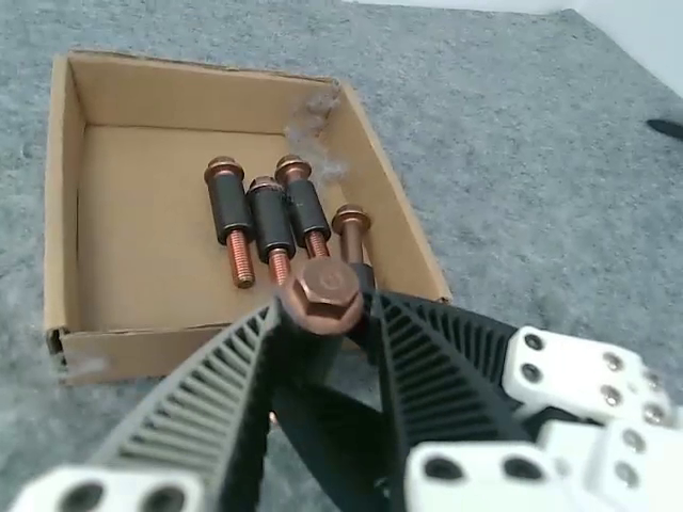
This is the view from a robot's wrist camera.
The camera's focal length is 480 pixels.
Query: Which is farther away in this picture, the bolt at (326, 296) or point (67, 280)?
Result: Point (67, 280).
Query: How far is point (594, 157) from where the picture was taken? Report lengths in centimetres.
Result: 42.1 centimetres.
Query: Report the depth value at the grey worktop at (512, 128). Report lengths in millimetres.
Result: 413 millimetres.
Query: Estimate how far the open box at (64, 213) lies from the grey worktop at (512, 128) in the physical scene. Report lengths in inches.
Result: 13.9 inches.
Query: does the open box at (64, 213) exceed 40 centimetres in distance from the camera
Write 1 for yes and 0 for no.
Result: 0
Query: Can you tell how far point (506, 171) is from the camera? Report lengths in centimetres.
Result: 36.3 centimetres.
